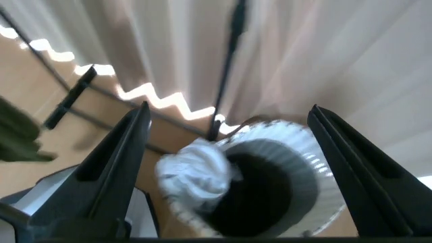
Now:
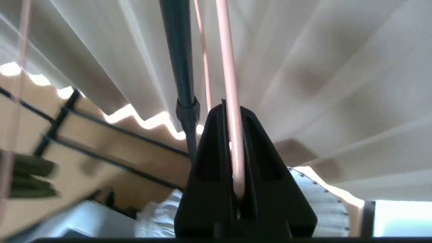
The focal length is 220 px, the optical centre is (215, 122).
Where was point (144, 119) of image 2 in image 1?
[160, 98]
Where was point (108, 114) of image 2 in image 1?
[125, 91]
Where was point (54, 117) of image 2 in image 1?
[73, 90]
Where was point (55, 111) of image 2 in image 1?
[74, 85]
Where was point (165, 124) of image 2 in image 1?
[175, 105]
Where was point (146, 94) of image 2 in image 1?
[165, 69]
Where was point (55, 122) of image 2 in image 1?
[73, 95]
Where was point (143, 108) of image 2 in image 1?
[158, 86]
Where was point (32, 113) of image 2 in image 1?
[50, 85]
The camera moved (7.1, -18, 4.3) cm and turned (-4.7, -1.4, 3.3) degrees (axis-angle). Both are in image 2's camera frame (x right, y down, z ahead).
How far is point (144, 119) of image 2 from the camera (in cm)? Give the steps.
Same point in image 1: (160, 98)
Lens distortion: small
Corrected for the turn = (160, 98) rotated by (4.7, 1.4, -3.3) degrees = (163, 83)
Parallax in y = 83 - 119 = -36 px
Pixels from centre = 83 - 122 = -39 px
Depth = (focal length × move down - pixels from centre × move ahead) / parallax = (220 × (-18) - (-39) × 4.3) / (-36) = (-3960 - (-167.7)) / (-36) = -3792.3 / (-36) = 105.3 cm
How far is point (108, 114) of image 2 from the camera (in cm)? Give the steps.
Same point in image 1: (125, 91)
Lens distortion: small
Corrected for the turn = (125, 91) rotated by (4.7, 1.4, -3.3) degrees = (128, 78)
Parallax in y = 78 - 114 = -36 px
Pixels from centre = 78 - 122 = -44 px
Depth = (focal length × move down - pixels from centre × move ahead) / parallax = (220 × (-18) - (-44) × 4.3) / (-36) = (-3960 - (-189.2)) / (-36) = -3770.8 / (-36) = 104.7 cm
